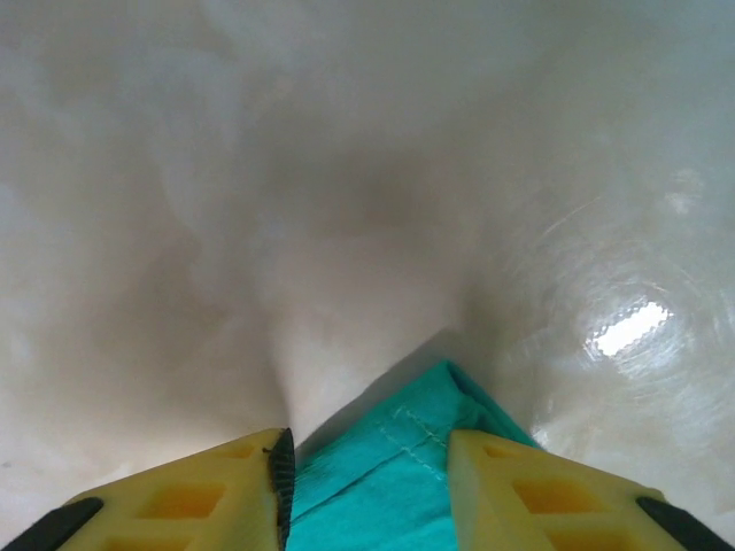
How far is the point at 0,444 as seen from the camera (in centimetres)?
9.8

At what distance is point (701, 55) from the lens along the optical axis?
6.8 centimetres

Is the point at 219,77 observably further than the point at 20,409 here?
No

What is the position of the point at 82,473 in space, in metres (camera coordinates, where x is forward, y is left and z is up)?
(0.100, 0.064, -0.043)

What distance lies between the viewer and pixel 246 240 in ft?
0.263

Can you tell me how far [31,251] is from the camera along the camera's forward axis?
8.2 centimetres

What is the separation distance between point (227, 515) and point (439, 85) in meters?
0.070

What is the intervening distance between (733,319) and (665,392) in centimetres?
1.8

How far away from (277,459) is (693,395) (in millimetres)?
83

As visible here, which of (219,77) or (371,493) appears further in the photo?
(371,493)

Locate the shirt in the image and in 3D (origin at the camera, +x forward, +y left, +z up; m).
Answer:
[402,476], at (0.095, -0.007, -0.041)

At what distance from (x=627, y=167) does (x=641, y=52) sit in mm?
17

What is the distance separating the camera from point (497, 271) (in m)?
0.081

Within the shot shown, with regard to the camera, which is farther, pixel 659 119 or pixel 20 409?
pixel 20 409

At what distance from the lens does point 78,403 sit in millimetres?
93

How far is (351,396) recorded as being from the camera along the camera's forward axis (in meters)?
0.091

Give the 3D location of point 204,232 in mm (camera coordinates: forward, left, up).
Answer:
(80, 29, 8)

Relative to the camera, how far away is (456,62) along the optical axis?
6.9cm
